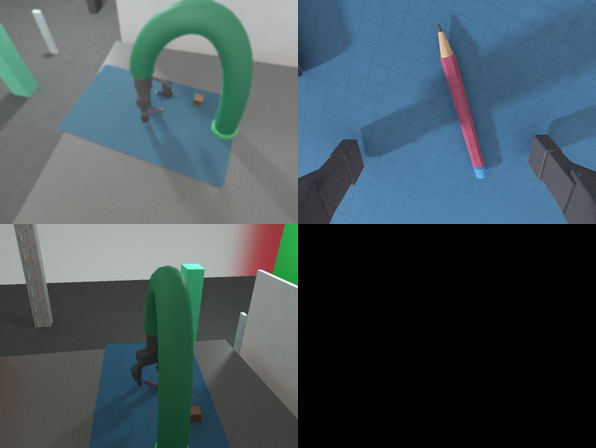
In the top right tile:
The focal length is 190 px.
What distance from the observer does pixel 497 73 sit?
0.107m

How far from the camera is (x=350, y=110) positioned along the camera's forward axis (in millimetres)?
114

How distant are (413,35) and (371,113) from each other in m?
0.053

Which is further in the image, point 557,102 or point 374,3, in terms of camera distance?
point 557,102

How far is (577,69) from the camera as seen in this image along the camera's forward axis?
107mm

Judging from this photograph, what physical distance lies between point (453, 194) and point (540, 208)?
75 millimetres

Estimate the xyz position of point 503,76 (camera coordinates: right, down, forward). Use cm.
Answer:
(3.3, -2.0, 10.7)

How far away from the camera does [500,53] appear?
0.334ft

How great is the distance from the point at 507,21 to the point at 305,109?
124 millimetres

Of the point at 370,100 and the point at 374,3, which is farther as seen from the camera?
the point at 370,100

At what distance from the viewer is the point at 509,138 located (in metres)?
0.126

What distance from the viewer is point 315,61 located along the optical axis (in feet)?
0.331

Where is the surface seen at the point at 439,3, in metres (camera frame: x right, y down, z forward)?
(-0.004, -0.052, 0.091)

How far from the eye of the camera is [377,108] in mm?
114

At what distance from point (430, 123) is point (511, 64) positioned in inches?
2.31

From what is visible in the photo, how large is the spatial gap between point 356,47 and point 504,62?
0.262ft

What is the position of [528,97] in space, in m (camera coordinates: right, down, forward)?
(0.049, -0.009, 0.114)

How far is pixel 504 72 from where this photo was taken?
107mm

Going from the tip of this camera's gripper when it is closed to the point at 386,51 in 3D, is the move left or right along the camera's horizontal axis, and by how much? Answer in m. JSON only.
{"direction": "left", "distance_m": 0.031}

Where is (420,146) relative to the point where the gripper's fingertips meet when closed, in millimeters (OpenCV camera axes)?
(-17, -3, 4)

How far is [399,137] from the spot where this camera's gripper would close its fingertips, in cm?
3.2

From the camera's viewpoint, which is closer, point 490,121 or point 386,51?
point 386,51

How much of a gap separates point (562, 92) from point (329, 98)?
0.453 feet

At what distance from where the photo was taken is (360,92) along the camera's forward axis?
0.109 m
